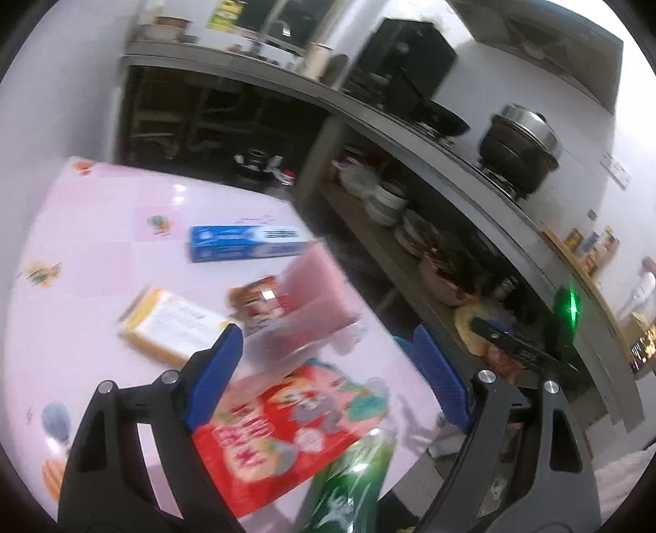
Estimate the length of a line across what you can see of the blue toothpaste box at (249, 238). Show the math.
Real size ≈ 5.3 cm
Edge pixels: (248, 226), (251, 258)
Size in pixels = √((251 - 248)² + (258 - 226)²) = 32 px
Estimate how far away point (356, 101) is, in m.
0.846
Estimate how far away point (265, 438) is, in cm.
18.4
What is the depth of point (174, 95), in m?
0.998
